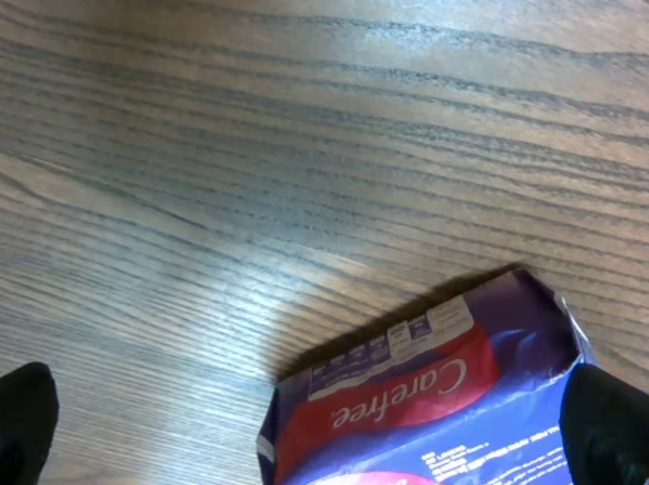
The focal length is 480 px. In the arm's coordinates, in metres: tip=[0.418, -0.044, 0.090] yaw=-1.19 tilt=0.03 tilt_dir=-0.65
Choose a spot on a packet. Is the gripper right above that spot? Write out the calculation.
Packet: pixel (425, 411)
Spot straight below the gripper: (293, 201)
Error right in the picture ≈ 0.045 m
Error up in the picture ≈ -0.057 m
Picture right, in the arm's axes = (cos(yaw), sin(yaw)) = (cos(-1.19), sin(-1.19)) = (0.372, -0.928)
Picture up, in the arm's axes = (-sin(yaw), cos(yaw)) = (0.928, 0.372)
Move = error right * picture right + error up * picture up = 0.045 * (0.372, -0.928) + (-0.057) * (0.928, 0.372) = (-0.036, -0.063) m
New position = tip + move = (0.418, -0.044) + (-0.036, -0.063) = (0.382, -0.107) m
Distance to move = sqrt((-0.036)^2 + (-0.063)^2) = 0.073 m
Lined up (within 0.02 m)? 0.073 >= 0.02, so no
